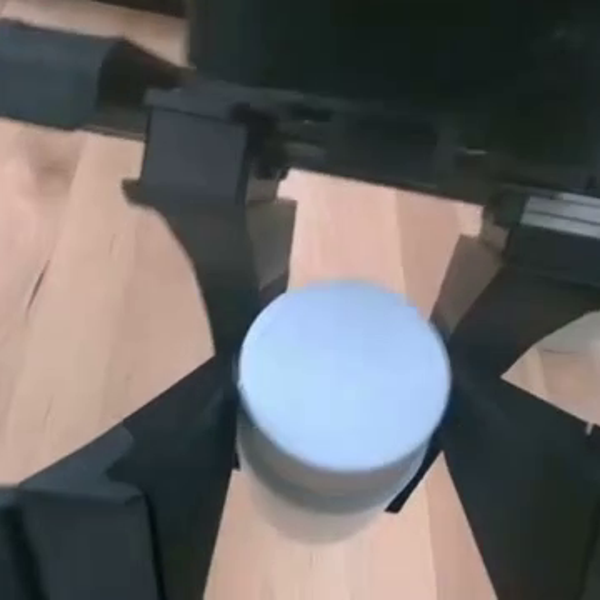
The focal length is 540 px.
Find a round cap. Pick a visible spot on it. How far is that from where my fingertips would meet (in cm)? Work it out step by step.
Where the fingertips would meet: at (328, 391), depth: about 10.9 cm
Round cap: at (345, 367), depth: about 9.4 cm
Forward = object depth - fingertip depth = 9.4 - 10.9 = -1.5 cm
Right of the fingertips: about 0.2 cm
Down from the fingertips: about -0.7 cm
Total distance = sqrt(forward^2 + right^2 + down^2) = sqrt((-1.5)^2 + 0.2^2 + (-0.7)^2) = 1.7 cm
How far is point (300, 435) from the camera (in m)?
0.088
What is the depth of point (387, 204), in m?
0.410
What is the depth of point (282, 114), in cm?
10.8
